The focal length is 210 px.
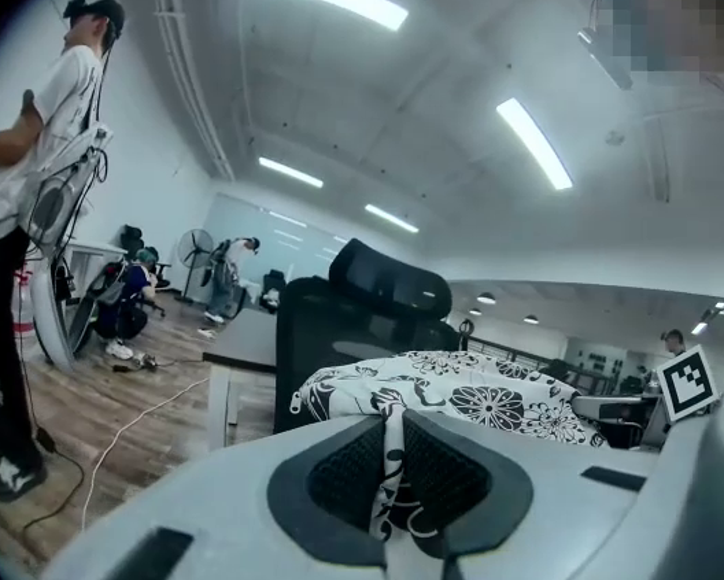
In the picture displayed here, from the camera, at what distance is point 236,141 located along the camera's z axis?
11.362 ft

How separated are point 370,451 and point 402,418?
0.02 metres

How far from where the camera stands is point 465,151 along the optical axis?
2.69 meters

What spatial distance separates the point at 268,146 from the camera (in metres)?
3.85

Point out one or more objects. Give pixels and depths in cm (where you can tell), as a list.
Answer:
- printed cloth (390, 473): 8.4 cm
- cushion (477, 398)

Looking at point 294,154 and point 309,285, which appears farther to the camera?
point 294,154

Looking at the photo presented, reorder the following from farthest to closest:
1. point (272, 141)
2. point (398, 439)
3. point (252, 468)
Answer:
point (272, 141) → point (398, 439) → point (252, 468)

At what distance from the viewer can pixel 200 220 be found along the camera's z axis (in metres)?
3.82

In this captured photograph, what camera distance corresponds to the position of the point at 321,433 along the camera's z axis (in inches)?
3.08

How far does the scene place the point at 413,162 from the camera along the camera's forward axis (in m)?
3.41

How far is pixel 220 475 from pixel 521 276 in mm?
3806

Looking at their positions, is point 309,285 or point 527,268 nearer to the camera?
point 309,285

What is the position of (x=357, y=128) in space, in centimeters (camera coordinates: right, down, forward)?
(-13.3, -269.1, 303.0)

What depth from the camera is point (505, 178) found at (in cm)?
275.9

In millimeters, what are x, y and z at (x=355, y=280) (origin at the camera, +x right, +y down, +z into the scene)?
(-15, -23, 499)

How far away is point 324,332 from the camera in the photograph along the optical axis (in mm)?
445

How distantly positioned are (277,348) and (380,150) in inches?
157.91

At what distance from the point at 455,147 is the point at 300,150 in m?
2.99
